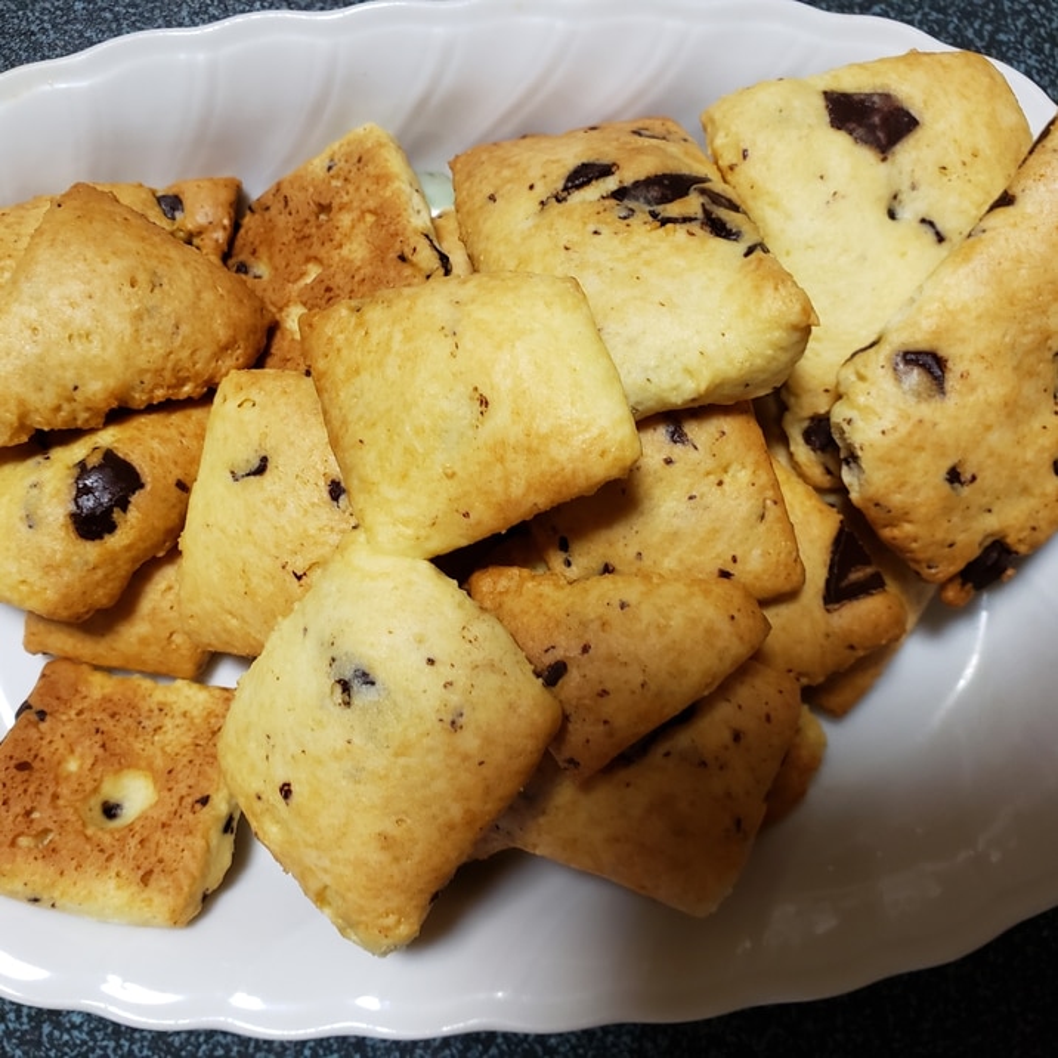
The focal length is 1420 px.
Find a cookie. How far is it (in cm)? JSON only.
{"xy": [865, 197], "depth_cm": 20.7}
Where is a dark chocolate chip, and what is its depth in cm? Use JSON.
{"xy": [658, 188], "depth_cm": 20.4}
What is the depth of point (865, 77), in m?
0.21
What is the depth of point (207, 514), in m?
0.21
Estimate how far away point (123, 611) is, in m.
0.23
